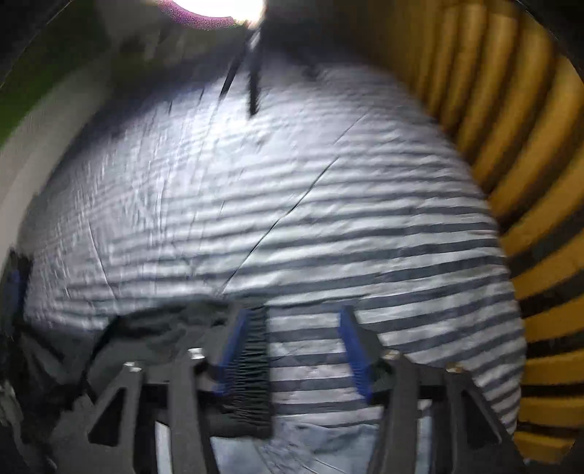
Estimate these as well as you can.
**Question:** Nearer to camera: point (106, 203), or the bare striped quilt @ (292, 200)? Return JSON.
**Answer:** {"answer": "bare striped quilt @ (292, 200)"}

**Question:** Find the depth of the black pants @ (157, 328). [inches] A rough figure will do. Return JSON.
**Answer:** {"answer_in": 7}

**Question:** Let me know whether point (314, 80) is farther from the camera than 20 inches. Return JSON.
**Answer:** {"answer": false}

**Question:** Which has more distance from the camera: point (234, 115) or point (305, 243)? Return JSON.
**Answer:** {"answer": "point (234, 115)"}

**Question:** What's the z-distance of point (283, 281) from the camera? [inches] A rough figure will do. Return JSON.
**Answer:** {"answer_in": 8}

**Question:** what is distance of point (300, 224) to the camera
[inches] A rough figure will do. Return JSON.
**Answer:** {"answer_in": 8}

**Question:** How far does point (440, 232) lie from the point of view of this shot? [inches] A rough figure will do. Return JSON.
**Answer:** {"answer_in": 7}

